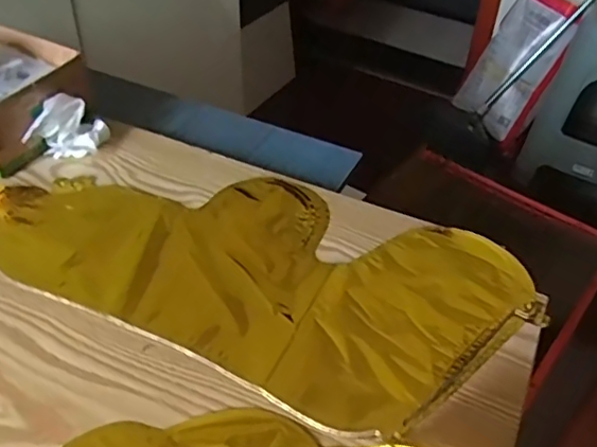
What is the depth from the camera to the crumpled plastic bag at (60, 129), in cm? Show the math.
Edges: (43, 102), (107, 140)
Real size across the line of sight ≈ 6.9 cm
Size in the image = √((107 - 43)² + (140 - 102)²) = 74 px
Focal length ≈ 610 px
Distance from the camera = focal length × real size / size in the image = 610 × 6.9 / 74 = 56.9 cm
